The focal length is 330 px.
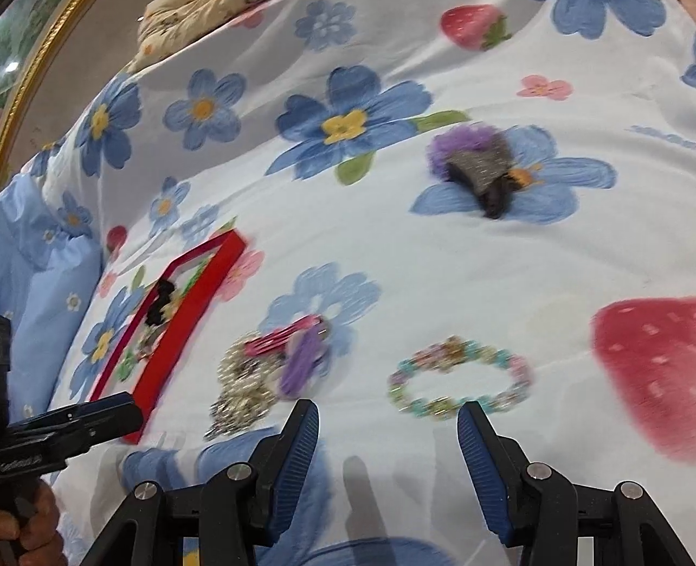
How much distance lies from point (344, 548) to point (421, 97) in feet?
1.78

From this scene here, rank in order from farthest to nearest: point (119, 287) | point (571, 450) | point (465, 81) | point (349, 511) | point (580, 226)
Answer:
point (119, 287) → point (465, 81) → point (580, 226) → point (349, 511) → point (571, 450)

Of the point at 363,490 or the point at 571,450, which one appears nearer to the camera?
the point at 571,450

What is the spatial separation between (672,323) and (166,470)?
32.0cm

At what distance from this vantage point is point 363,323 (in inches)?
8.91

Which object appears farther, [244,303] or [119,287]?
[119,287]

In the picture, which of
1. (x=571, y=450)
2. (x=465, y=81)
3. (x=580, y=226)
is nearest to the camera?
(x=571, y=450)

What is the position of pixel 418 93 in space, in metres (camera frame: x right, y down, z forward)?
(0.102, -0.302, 0.460)

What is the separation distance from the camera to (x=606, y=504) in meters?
0.05

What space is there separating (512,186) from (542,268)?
95 millimetres

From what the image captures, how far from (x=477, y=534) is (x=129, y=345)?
0.53 metres

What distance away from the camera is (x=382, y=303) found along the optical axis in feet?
0.76

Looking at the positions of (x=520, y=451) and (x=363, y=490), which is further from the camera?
(x=363, y=490)

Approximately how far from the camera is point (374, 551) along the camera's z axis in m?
0.11

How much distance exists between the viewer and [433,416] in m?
0.15

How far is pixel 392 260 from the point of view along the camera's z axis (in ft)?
0.83

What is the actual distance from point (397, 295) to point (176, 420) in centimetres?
22.2

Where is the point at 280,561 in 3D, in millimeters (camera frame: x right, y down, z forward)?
(-39, 136, 122)

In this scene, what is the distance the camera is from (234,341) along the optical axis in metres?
0.29

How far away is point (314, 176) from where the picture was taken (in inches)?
17.24

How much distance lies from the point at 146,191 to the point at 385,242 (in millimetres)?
665

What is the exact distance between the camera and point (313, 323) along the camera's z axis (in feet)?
0.78

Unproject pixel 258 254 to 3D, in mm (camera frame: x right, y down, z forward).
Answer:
(-104, -35, 379)
